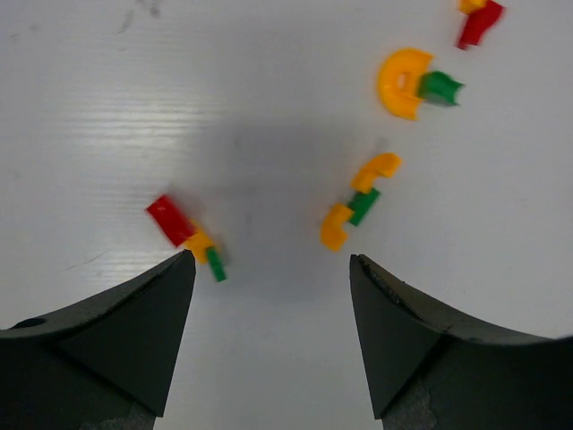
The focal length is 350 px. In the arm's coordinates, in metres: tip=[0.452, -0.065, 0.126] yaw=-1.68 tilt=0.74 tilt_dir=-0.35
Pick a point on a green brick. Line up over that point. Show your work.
Green brick: pixel (361, 203)
Spot straight below the gripper: (245, 216)
Offset right in the image ≈ 0.084 m
Offset up in the image ≈ 0.009 m
Image right, in the arm's axes = (cos(yaw), sin(yaw)) = (cos(-1.68), sin(-1.68)) = (-0.109, -0.994)
Image up, in the arm's axes = (-sin(yaw), cos(yaw)) = (0.994, -0.109)
Move = offset right × image right + offset up × image up = 0.084 × (-0.109, -0.994) + 0.009 × (0.994, -0.109) = (0.000, -0.084) m
New position = tip + move = (0.452, -0.065) + (0.000, -0.084) = (0.452, -0.149) m
Distance to move = √(0.000² + (-0.084)²) = 0.084 m
Lined up to begin with (within 0.02 m)? 0.084 ≥ 0.02, so no
